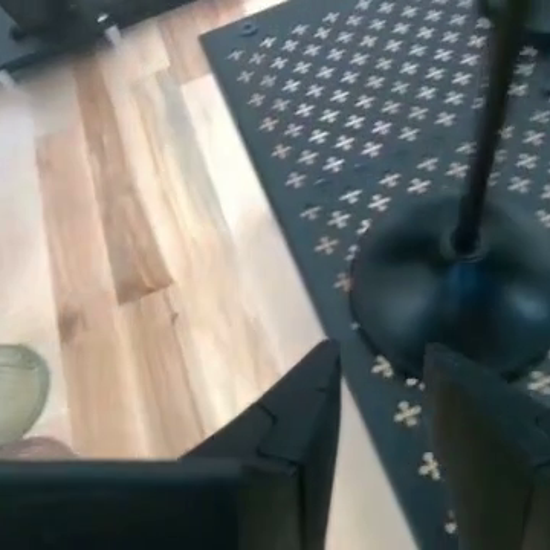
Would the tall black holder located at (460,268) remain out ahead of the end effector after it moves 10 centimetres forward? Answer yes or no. No.
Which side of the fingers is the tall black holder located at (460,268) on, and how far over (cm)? Should be 2.9 centimetres right.
